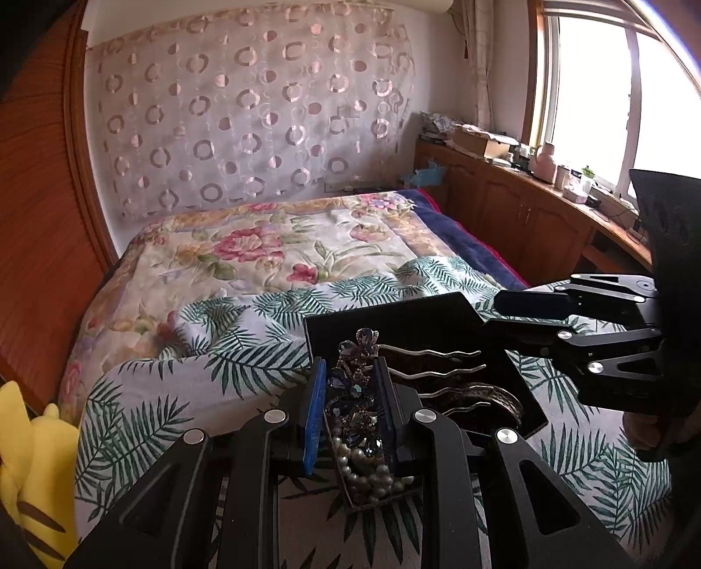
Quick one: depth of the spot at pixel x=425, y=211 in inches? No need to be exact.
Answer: 47
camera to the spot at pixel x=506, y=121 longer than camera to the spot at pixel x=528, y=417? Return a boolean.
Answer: true
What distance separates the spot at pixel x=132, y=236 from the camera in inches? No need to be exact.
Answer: 59
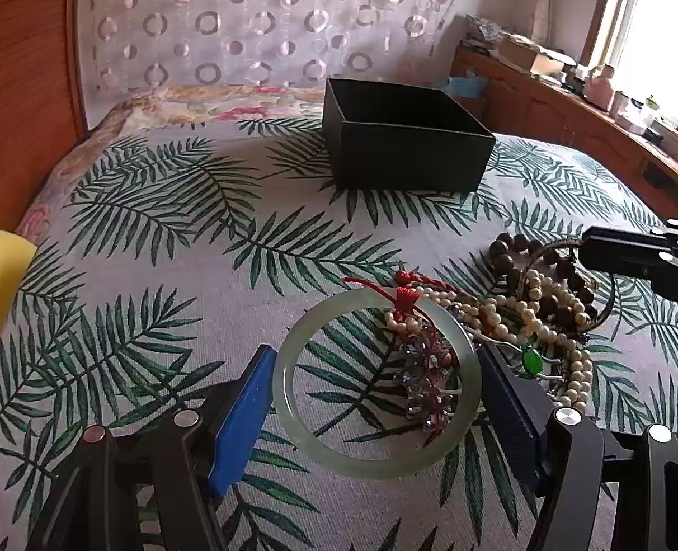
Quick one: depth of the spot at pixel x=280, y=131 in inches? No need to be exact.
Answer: 13
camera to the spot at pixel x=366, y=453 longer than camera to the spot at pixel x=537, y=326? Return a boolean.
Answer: false
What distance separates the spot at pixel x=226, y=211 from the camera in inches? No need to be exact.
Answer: 9
